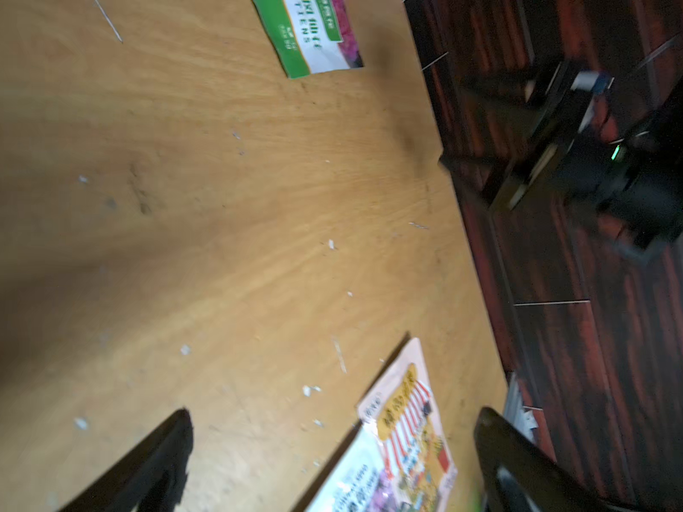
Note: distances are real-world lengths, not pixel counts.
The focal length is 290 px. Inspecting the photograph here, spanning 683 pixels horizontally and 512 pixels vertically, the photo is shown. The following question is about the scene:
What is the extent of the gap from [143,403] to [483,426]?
0.145 meters

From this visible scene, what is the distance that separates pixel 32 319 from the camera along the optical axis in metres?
0.109

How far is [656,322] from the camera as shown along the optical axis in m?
0.460

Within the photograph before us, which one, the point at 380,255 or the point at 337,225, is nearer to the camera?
the point at 337,225

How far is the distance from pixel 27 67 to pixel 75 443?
0.500 ft

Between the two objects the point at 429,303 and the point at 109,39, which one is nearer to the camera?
the point at 109,39

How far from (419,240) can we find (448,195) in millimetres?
162

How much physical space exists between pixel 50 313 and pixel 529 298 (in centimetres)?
64.2

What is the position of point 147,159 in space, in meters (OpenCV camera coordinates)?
(-0.105, -0.049, 0.151)

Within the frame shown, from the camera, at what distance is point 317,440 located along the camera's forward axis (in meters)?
0.206

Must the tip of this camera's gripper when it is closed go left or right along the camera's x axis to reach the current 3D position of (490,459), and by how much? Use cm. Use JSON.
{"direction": "right", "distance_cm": 4.8}

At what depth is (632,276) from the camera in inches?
18.13

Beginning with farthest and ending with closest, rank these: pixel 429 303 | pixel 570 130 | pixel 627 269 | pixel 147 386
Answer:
pixel 627 269
pixel 429 303
pixel 570 130
pixel 147 386

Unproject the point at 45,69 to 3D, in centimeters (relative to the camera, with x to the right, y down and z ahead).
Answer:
(-13.4, -7.9, 12.5)

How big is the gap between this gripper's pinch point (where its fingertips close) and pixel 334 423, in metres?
0.146

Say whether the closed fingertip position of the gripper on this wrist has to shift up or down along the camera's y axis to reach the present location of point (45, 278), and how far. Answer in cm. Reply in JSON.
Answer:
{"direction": "up", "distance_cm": 4.3}

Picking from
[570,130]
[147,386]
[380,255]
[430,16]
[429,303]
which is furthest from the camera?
[430,16]

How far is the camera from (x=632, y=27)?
0.394m

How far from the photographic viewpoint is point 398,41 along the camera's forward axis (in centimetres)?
44.5

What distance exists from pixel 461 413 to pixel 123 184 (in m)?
0.446

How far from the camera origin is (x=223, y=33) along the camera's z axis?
0.202 meters

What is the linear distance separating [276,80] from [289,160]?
6.4 centimetres

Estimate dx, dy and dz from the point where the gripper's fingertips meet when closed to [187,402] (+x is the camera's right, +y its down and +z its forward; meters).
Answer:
(-0.077, 0.021, 0.052)

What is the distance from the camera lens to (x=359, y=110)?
32.7 cm

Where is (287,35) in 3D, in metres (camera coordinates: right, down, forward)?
(-0.048, -0.182, 0.253)

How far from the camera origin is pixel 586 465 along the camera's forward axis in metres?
0.582

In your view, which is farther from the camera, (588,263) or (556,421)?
(556,421)
